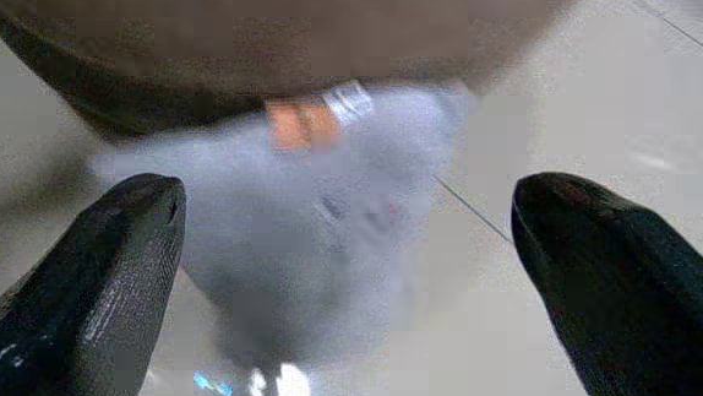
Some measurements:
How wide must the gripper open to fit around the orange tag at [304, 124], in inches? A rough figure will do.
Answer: 2 in
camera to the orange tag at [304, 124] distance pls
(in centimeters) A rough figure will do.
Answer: 38 cm
